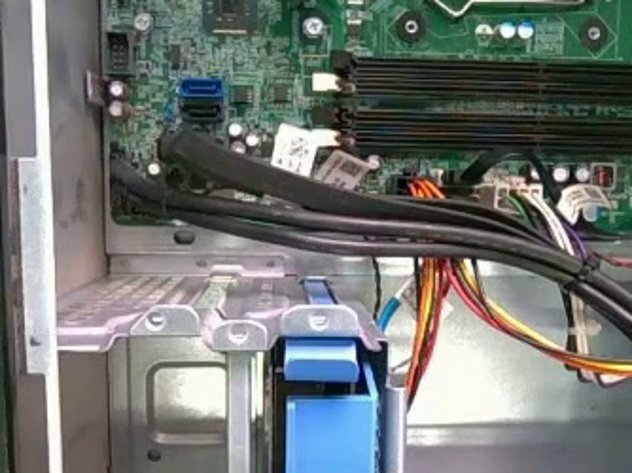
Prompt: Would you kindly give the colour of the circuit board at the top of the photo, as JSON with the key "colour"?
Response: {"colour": "green"}

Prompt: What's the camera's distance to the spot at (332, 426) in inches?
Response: 6.7

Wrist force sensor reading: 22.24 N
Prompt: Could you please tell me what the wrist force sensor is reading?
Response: 22.24 N

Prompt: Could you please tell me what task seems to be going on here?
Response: Working inside a desktop computer

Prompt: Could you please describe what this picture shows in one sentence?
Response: The picture shows the inside of an open metal computer case, with a circuit board and memory slots at the top, black and multicoloured cables across the middle, and a blue plastic part in a metal bracket below.

